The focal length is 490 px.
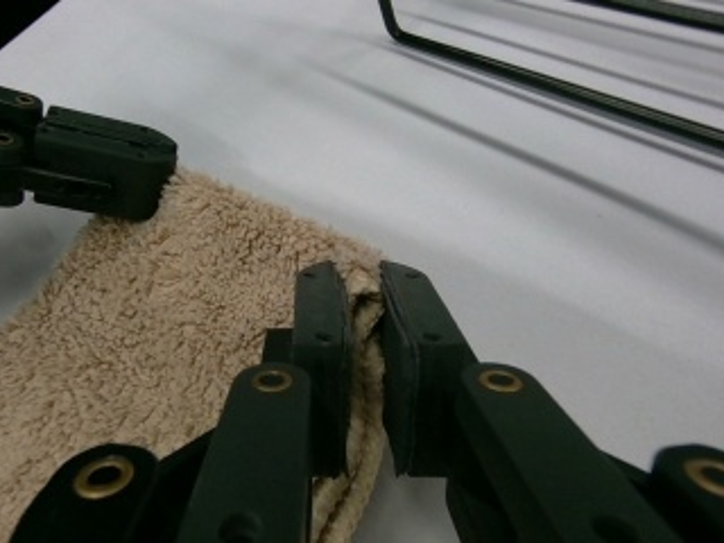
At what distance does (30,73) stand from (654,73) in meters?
0.30

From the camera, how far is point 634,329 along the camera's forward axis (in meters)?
0.12

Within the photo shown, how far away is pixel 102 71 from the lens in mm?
241

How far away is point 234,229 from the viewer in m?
0.14

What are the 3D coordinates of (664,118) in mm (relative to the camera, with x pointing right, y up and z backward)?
(80, 41, -138)

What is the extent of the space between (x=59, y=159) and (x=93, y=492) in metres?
0.12

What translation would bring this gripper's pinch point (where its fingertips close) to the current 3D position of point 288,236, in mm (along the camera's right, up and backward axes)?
(-19, 16, -22)

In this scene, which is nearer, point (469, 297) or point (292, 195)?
point (469, 297)

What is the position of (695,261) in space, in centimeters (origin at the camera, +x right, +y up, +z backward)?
(7.7, 0.2, -12.1)

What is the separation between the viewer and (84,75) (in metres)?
0.24

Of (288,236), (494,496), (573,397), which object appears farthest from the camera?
(288,236)

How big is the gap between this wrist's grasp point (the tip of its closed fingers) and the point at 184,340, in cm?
4.7

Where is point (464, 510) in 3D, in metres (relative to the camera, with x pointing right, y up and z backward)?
(0.015, -0.034, -0.072)

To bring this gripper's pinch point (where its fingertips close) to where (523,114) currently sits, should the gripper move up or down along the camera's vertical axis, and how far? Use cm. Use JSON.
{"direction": "up", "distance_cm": 5.5}

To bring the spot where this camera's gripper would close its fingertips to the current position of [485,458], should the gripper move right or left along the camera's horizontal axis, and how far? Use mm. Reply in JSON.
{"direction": "right", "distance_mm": 17}

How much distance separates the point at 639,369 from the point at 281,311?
8.1 centimetres

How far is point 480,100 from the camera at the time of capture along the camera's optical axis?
6.39 inches

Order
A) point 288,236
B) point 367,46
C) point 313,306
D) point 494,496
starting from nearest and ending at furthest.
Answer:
point 494,496 → point 313,306 → point 288,236 → point 367,46

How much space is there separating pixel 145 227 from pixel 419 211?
0.09 metres

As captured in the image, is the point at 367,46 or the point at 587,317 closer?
the point at 587,317

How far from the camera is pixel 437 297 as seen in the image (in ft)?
0.30

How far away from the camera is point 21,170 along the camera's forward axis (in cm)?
12.8

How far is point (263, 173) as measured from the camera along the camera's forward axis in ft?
0.57

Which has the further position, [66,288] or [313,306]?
[66,288]

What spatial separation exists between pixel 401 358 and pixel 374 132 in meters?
0.10

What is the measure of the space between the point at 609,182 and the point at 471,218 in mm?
36

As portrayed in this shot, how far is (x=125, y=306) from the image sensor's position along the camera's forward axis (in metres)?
0.14
